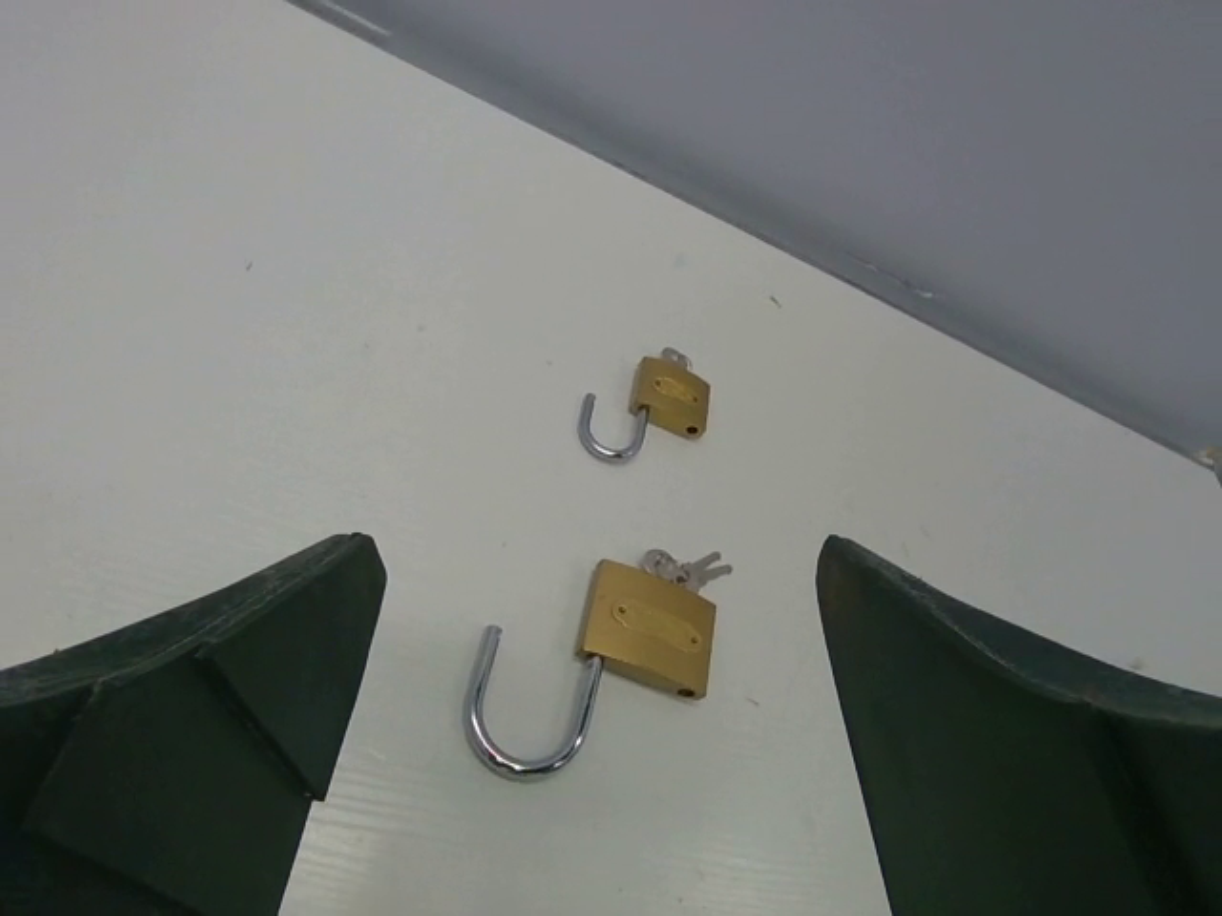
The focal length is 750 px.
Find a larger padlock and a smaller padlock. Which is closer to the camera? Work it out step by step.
Larger padlock: at (650, 628), depth ≈ 35.9 cm
Smaller padlock: at (671, 397), depth ≈ 45.4 cm
Depths: 35.9 < 45.4
Closer to the camera: larger padlock
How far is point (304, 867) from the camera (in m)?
0.263
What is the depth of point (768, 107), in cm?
58.2
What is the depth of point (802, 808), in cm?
36.3
